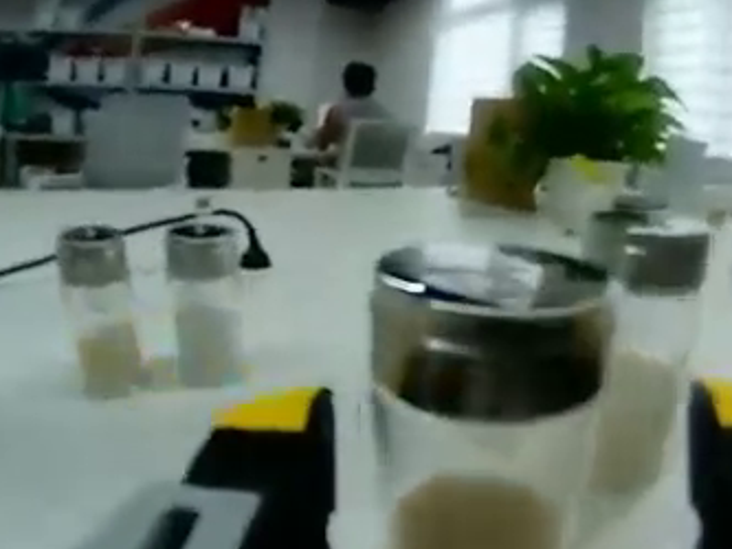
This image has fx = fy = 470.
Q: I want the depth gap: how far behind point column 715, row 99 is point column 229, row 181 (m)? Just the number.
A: 1.07
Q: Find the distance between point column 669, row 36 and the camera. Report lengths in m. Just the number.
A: 1.90
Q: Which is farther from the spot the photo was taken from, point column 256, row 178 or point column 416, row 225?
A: point column 256, row 178
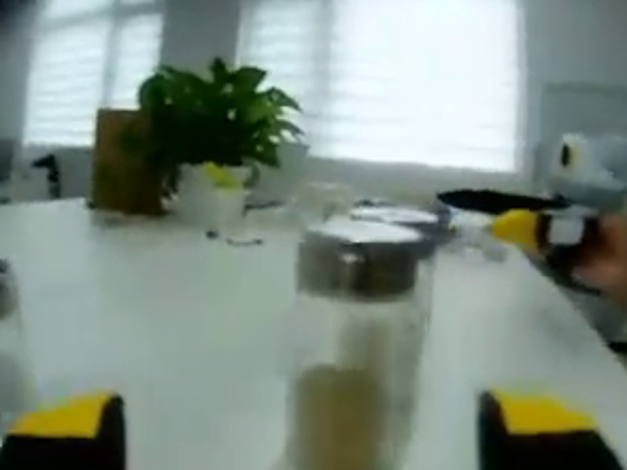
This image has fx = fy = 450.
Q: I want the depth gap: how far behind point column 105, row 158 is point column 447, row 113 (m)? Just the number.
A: 1.32
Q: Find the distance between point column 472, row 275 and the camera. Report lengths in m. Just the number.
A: 0.65
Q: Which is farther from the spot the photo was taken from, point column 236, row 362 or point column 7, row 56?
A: point column 7, row 56
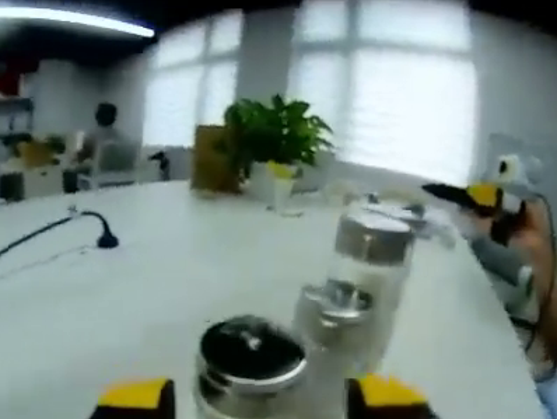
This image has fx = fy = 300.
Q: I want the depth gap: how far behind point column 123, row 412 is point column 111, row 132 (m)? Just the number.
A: 2.22
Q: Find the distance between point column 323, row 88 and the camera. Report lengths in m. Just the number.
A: 2.52
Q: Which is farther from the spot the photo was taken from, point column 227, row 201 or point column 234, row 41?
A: point column 234, row 41
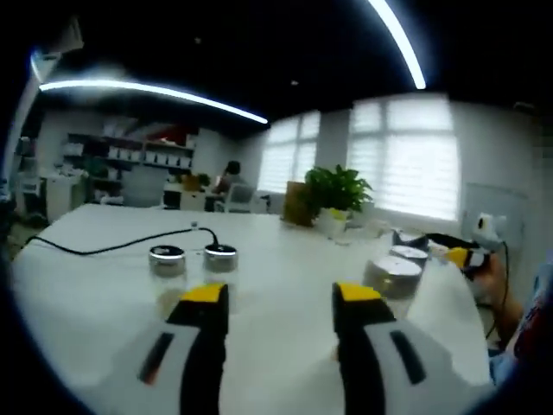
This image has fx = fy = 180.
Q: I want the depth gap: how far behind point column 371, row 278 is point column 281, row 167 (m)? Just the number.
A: 3.79
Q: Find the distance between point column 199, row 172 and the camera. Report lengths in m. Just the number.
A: 4.64
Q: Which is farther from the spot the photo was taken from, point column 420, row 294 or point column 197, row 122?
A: point column 197, row 122
